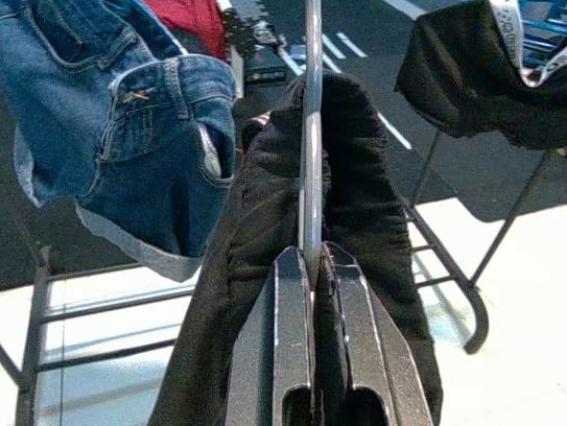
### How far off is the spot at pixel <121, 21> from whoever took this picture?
15.3 in

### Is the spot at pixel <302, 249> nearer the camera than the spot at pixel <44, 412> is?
yes

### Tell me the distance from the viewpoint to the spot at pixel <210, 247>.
5.5 in

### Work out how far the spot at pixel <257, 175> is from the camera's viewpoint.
6.1 in

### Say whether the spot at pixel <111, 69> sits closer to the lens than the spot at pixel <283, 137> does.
no

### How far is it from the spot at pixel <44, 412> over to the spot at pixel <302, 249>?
38.5 in

